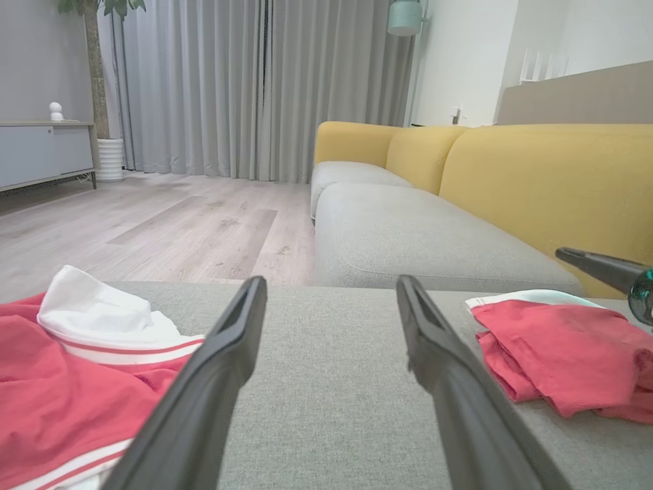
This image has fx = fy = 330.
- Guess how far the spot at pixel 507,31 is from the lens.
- It's about 1.71 metres away.
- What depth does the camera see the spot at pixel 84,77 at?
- 2.86 metres or so.
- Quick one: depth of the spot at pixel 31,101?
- Roughly 2.32 metres.
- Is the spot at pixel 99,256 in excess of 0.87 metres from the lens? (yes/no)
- Yes
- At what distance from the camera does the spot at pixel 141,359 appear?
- The depth is 0.27 metres.
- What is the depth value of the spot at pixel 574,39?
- The spot at pixel 574,39 sits about 1.60 metres away.
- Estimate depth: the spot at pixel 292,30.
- Maybe 3.31 metres.
